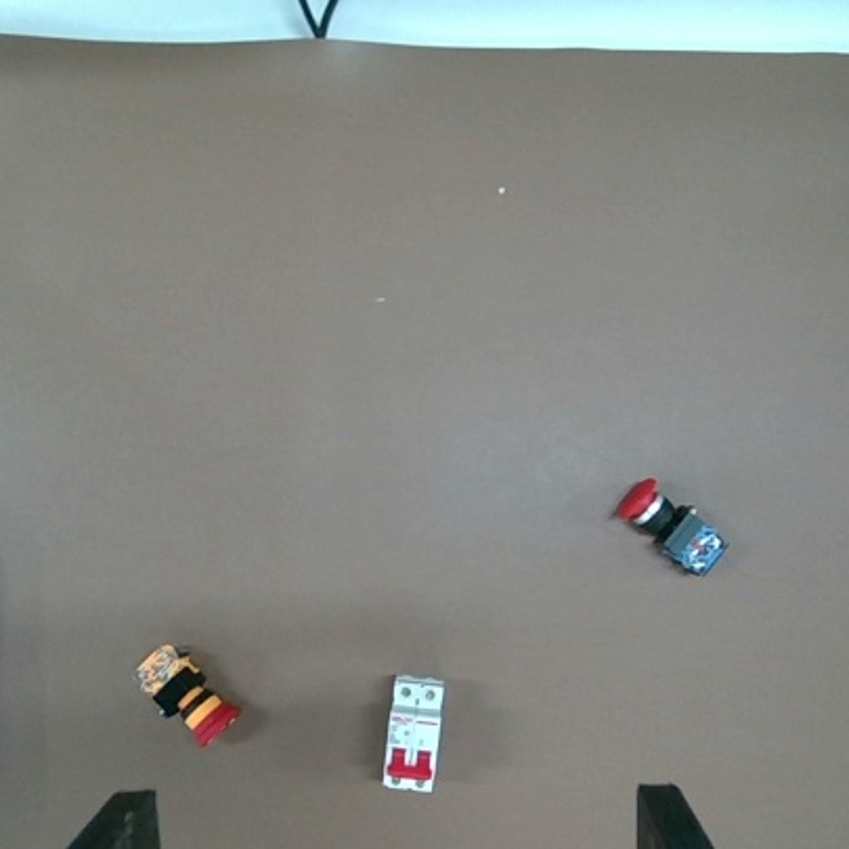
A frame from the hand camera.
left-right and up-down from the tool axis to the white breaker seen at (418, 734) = left 1 centimetre / down 14 centimetres
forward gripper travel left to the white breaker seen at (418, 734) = 38 centimetres
